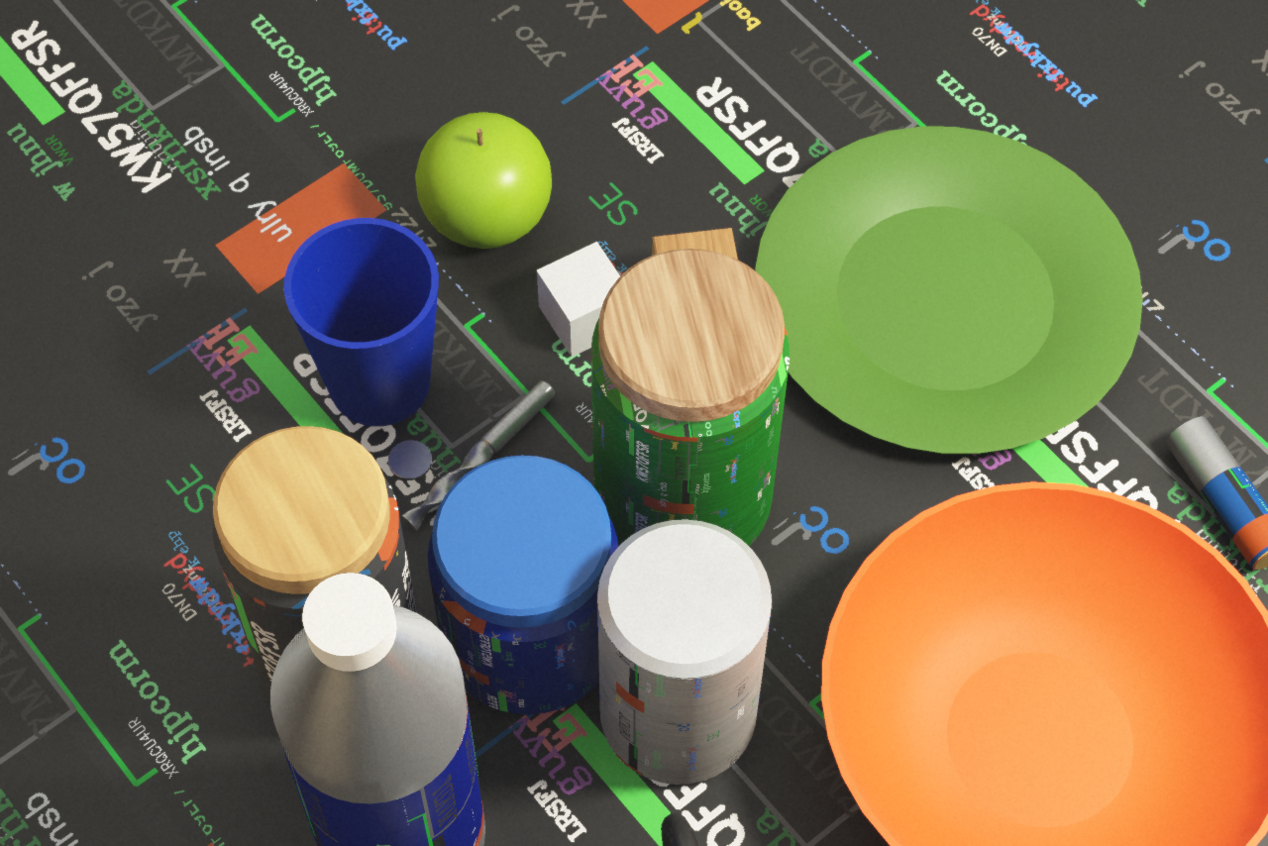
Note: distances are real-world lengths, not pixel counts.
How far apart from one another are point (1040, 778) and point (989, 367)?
0.198 meters

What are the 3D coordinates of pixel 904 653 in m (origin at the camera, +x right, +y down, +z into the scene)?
(0.115, 0.097, 0.991)

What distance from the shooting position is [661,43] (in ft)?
3.821

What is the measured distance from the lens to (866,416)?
104.6cm

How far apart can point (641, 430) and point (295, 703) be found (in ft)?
0.608

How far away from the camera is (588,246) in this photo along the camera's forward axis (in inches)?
42.08

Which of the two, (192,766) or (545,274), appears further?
(545,274)

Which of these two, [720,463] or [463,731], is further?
[720,463]

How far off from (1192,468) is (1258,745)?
139mm

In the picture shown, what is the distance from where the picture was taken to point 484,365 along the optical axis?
107.5 centimetres

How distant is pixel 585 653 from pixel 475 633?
0.053 meters

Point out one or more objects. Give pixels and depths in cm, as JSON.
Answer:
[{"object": "block", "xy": [576, 294], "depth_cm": 105.6}]

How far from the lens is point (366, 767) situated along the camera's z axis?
2.667 feet

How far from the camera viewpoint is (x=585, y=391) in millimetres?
1068

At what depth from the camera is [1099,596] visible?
3.291 feet

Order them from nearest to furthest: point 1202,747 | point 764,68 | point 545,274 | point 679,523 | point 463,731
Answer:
point 463,731 → point 679,523 → point 1202,747 → point 545,274 → point 764,68

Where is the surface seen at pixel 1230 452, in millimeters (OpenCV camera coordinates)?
(269, 13, 1054)

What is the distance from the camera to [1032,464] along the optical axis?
3.448 feet
